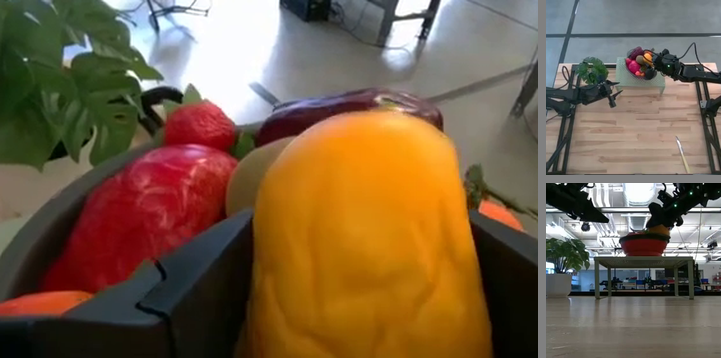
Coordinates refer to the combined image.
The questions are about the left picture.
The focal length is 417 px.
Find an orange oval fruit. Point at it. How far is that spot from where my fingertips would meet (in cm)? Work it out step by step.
Where the fingertips would meet: pixel (364, 231), depth ≈ 10.9 cm
Orange oval fruit: pixel (358, 214), depth ≈ 7.8 cm
Forward = object depth - fingertip depth = 7.8 - 10.9 = -3.1 cm
Right of the fingertips ≈ -0.4 cm
Down from the fingertips ≈ -0.8 cm
Total distance = √(forward² + right² + down²) = √((-3.1)² + (-0.4)² + (-0.8)²) = 3.2 cm
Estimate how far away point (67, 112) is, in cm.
29.8
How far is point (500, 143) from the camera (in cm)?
250.8
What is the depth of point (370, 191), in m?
0.080
